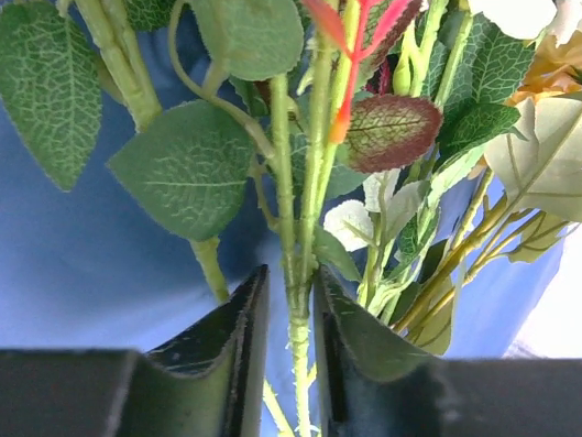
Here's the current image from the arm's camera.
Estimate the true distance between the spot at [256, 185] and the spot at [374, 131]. Close to 4.2 centimeters.
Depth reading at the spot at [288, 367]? About 19.4 centimeters from the camera.
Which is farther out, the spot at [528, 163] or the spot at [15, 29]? The spot at [528, 163] is the farther one.
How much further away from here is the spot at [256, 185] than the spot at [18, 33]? 5.9 centimeters.
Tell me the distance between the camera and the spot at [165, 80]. Approximately 10.6 centimeters.
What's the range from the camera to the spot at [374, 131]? It's roughly 11.2 centimeters from the lens.
